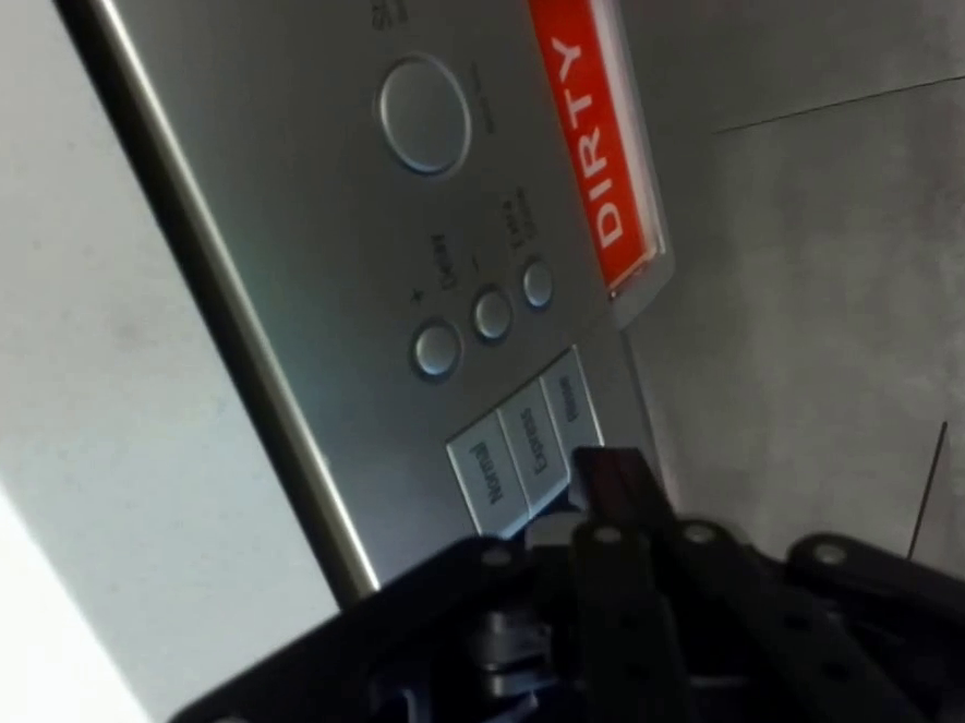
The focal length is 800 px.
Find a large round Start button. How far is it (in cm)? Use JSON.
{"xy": [422, 107], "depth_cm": 15.1}
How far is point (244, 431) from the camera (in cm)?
13.2
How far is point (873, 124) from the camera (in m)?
0.776
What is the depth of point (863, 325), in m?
0.874
